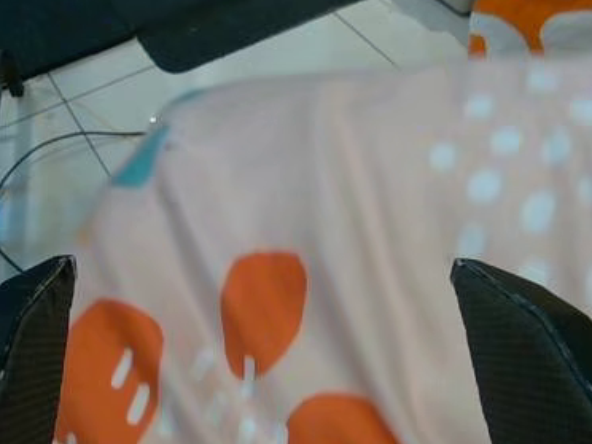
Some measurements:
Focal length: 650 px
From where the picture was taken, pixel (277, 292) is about 25.5cm away.
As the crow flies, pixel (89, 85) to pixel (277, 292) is 91.1cm.
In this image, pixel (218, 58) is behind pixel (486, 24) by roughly 17.7cm.
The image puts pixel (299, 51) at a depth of 110.3cm.
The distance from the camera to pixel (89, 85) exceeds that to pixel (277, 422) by 81.4cm.
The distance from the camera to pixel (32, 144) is 98.1cm.
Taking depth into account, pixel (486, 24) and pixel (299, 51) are 31.9cm apart.
